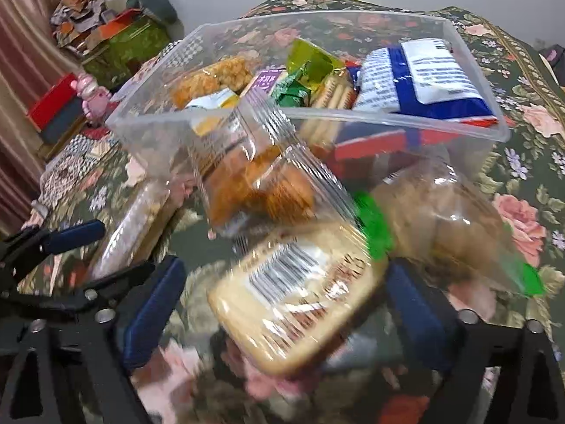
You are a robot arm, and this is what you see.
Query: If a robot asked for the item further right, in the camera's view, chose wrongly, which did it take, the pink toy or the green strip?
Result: The pink toy.
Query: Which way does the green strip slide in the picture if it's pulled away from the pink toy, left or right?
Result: Right.
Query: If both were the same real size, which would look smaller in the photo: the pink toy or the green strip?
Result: The pink toy.
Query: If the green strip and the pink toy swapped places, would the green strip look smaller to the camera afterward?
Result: Yes.
